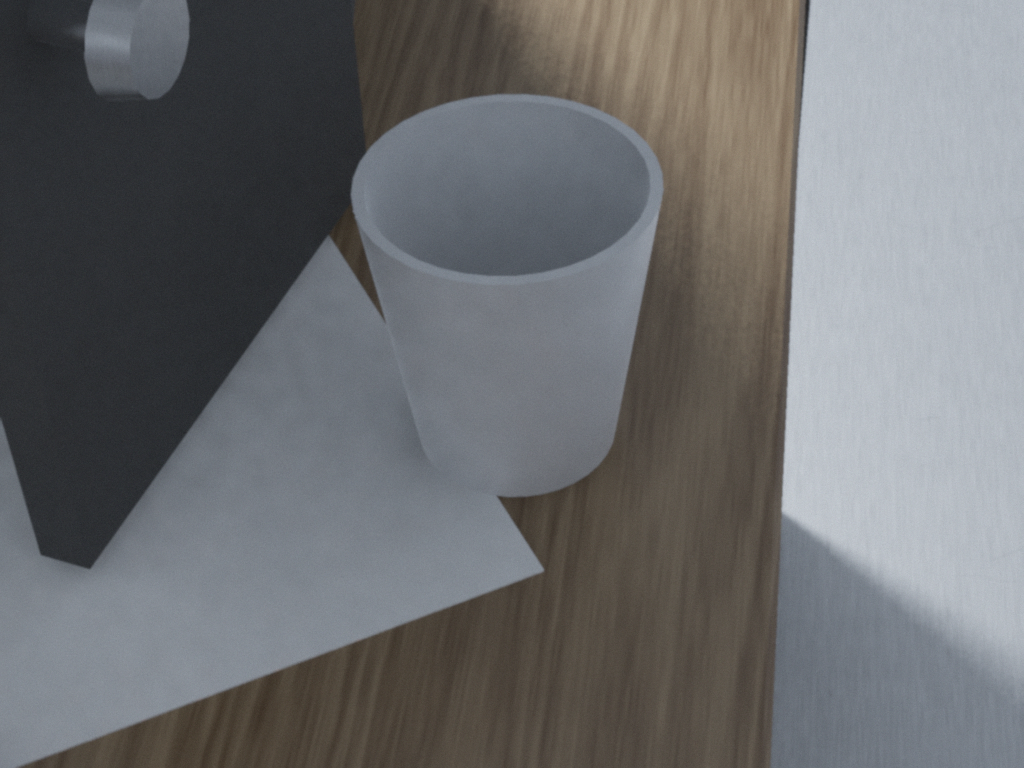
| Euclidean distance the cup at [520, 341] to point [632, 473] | 6.8 centimetres |
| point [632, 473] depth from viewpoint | 50.7 centimetres |
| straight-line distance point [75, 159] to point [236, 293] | 9.9 centimetres |
